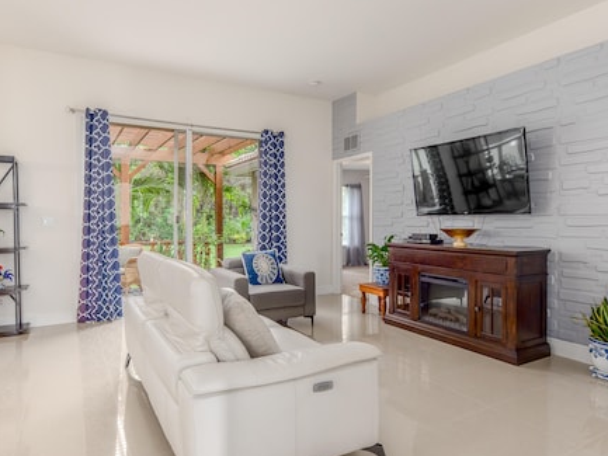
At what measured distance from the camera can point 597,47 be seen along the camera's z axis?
332 centimetres

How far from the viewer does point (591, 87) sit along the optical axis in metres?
3.36

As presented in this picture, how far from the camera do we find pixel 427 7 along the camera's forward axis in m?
3.55

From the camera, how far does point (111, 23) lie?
365 cm

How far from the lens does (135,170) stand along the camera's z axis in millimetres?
4951

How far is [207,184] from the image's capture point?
5.47m

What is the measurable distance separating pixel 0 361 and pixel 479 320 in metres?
4.12

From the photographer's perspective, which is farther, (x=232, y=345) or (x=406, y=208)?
(x=406, y=208)

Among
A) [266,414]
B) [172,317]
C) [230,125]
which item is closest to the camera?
[266,414]

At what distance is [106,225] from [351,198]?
6447 mm

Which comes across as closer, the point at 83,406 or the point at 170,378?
the point at 170,378

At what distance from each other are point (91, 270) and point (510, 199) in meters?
4.42

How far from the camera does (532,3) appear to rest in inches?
139

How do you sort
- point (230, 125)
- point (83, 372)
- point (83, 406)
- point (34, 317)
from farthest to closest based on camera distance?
point (230, 125) > point (34, 317) > point (83, 372) > point (83, 406)

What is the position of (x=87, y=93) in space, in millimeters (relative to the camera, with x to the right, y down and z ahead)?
(-2535, -1574, 4509)

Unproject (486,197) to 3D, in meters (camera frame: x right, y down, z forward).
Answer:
(1.77, -0.30, 4.01)

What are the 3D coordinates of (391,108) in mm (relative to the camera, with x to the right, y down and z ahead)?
(1224, -1710, 5770)

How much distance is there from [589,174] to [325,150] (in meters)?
3.61

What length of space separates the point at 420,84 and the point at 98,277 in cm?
465

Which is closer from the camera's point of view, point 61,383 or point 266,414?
point 266,414

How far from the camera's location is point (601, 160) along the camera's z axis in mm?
3326

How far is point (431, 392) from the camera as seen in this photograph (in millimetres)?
2782

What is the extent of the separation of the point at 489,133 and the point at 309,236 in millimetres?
2977
